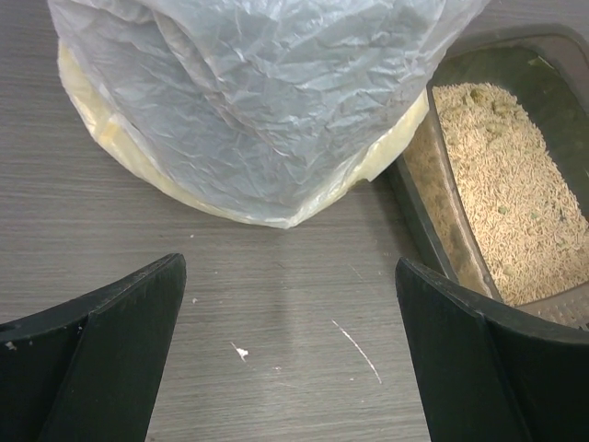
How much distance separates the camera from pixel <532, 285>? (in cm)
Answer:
Around 41 cm.
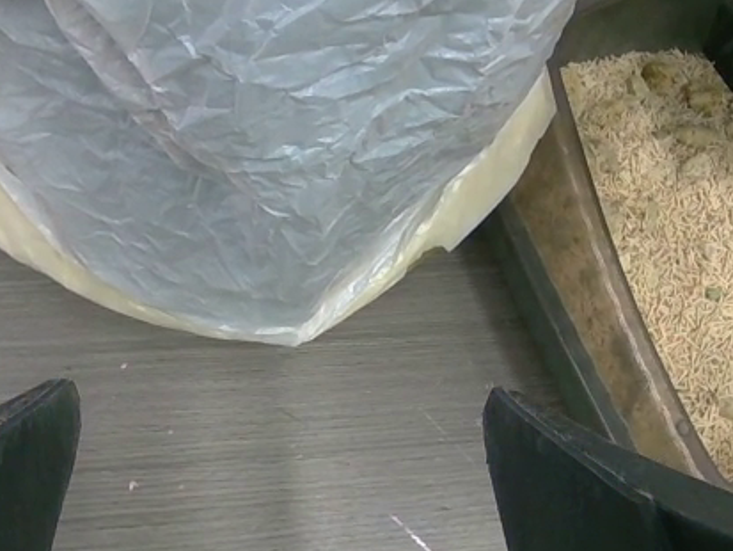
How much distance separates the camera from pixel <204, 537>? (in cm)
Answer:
Around 35 cm.
